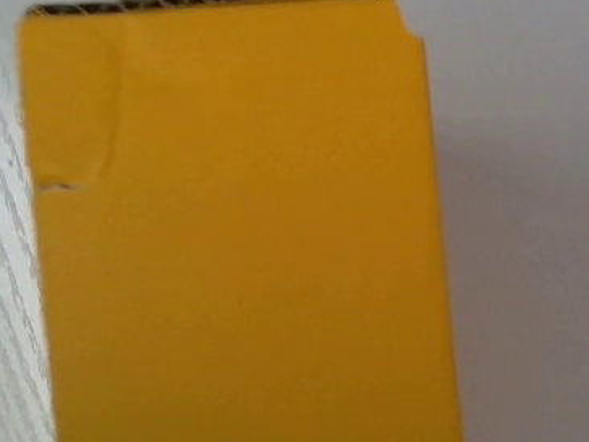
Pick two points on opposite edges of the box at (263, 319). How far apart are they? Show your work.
Physical span ≈ 4.0 cm
Edge pixels: (50, 341), (448, 301)
Span in pixels = √((448 - 50)² + (341 - 301)²) = 400 px
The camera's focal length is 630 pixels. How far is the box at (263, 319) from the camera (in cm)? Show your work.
Depth = focal length · physical span / span in pixels = 630 · 4.0 / 400 = 6.3 cm
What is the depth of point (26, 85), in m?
0.06
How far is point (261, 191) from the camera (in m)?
0.06
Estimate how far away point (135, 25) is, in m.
0.06
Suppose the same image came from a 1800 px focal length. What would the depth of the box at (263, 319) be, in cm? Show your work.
Depth = focal length · physical span / span in pixels = 1800 · 4.0 / 400 = 18.0 cm
